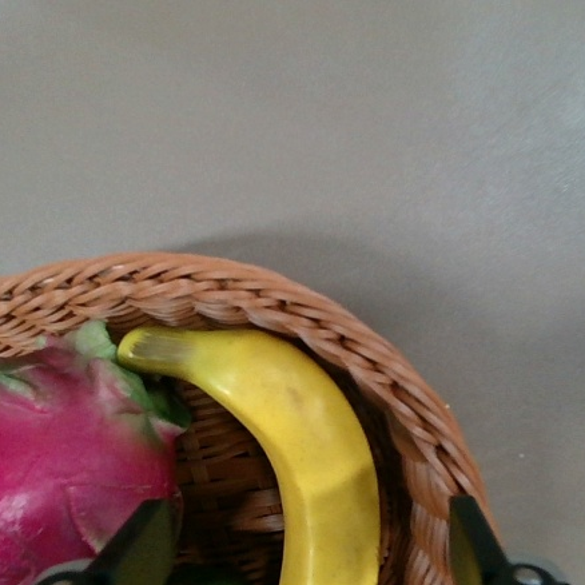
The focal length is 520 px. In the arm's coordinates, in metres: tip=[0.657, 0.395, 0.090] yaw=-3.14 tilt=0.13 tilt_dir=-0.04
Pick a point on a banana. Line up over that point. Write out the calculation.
Banana: pixel (303, 421)
Where the gripper would land: (322, 479)
Gap right in the picture ~ -0.006 m
Gap up in the picture ~ 0.021 m
Picture right, in the arm's axes = (cos(yaw), sin(yaw)) = (cos(-3.14), sin(-3.14)) = (-1.000, -0.002)
Picture up, in the arm's axes = (-sin(yaw), cos(yaw)) = (0.002, -1.000)
Move = gap right * picture right + gap up * picture up = -0.006 * (-1.000, -0.002) + 0.021 * (0.002, -1.000) = (0.006, -0.021) m
Target = tip + move = (0.657, 0.395) + (0.006, -0.021) = (0.663, 0.374) m
Distance to move = sqrt(0.006**2 + (-0.021)**2) = 0.022 m
Lined up before the move (within 0.02 m)? 0.022 >= 0.02, so no
